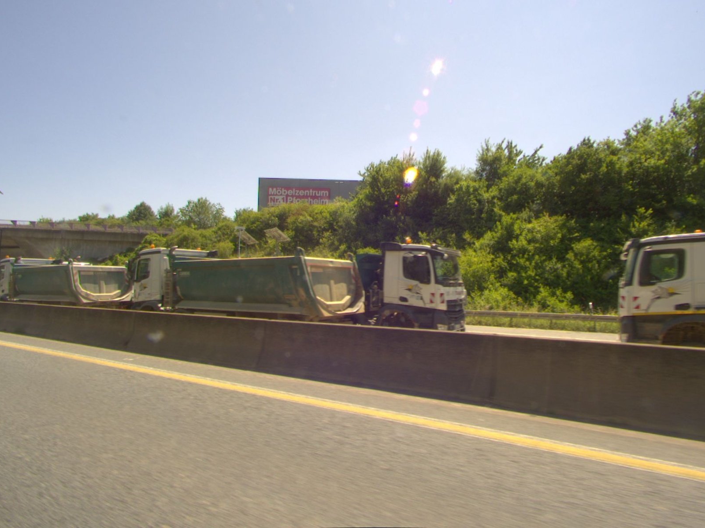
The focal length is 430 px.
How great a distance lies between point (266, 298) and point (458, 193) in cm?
2785

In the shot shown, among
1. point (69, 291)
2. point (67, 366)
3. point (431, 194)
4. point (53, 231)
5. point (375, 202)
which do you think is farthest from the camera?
point (53, 231)

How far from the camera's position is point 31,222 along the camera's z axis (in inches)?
2454

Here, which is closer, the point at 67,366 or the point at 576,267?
the point at 67,366

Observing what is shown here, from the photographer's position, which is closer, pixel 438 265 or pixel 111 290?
pixel 438 265

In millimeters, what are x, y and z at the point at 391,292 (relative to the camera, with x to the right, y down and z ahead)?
(1178, 837, 13058)

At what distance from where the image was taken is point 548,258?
86.4ft

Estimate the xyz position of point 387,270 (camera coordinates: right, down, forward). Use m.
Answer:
(1.10, 0.20, 13.13)

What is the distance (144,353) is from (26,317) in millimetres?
6669

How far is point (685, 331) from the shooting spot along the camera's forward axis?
32.1ft

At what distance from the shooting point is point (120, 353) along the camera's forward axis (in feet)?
29.2

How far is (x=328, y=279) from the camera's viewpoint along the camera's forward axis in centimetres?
1226

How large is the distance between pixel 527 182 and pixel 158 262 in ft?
90.9

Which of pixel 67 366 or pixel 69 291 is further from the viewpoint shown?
pixel 69 291

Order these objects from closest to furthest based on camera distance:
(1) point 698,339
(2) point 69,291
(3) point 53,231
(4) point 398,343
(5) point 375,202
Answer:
1. (4) point 398,343
2. (1) point 698,339
3. (2) point 69,291
4. (5) point 375,202
5. (3) point 53,231

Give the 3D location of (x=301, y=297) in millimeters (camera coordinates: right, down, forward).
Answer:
(-1327, 852, 11510)

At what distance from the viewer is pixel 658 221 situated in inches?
1011

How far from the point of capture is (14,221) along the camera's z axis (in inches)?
2444

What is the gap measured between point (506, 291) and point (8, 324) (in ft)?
76.5

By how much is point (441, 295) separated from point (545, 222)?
20.0 meters

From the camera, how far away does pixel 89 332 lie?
10.8 m

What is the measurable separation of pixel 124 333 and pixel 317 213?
40.1 meters

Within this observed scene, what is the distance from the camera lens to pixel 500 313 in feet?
74.7
